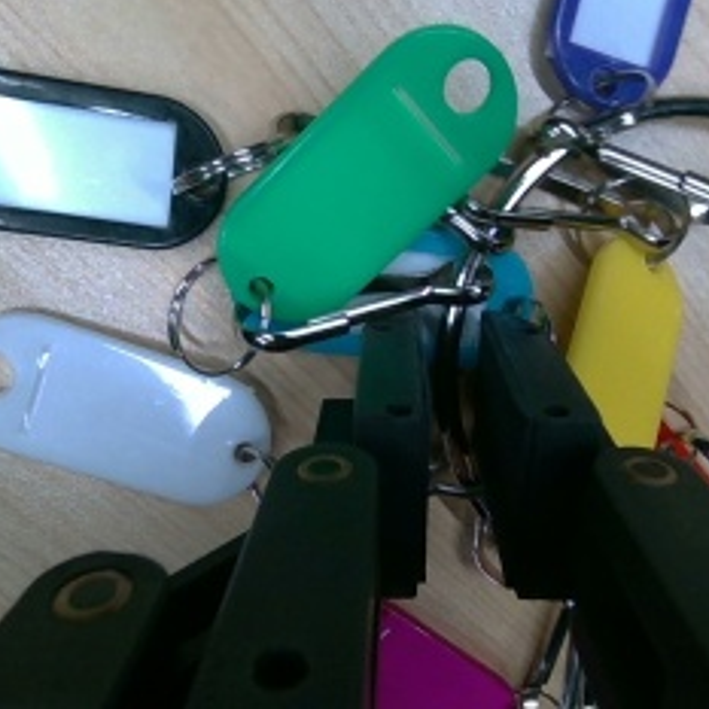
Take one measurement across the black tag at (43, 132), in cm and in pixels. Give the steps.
Physical size: about 2.1 cm
Edges: (30, 228), (51, 81)
Apparent size = sqrt((51 - 30)^2 + (228 - 81)^2) = 148 px
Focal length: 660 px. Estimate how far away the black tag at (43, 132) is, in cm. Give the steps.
Distance = focal length * physical size / apparent size = 660 * 2.1 / 148 = 9.4 cm
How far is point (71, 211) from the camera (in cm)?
9.4
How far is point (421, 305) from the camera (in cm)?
8.9
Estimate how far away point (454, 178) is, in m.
0.091
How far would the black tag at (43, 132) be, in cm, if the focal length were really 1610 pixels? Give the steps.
Distance = focal length * physical size / apparent size = 1610 * 2.1 / 148 = 22.8 cm
